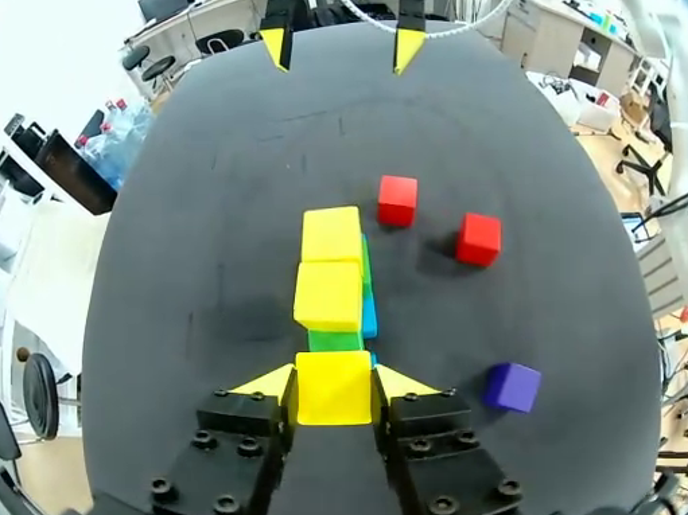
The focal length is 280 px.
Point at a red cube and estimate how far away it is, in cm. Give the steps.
Position in the image: (396, 201)
Opposite edges: (394, 224), (400, 177)
Span in the image = √((400 - 394)² + (224 - 177)²) = 47 px
True span ≈ 4.1 cm
Distance = focal length · true span / span in the image = 280 · 4.1 / 47 = 24.4 cm
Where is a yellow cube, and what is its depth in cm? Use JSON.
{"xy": [334, 379], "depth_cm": 10.6}
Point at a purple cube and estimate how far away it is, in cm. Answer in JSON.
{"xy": [513, 383], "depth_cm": 15.1}
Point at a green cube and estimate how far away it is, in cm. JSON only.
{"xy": [325, 339], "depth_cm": 15.3}
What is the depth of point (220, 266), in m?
0.256
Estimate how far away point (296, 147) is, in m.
0.307
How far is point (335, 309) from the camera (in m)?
0.131
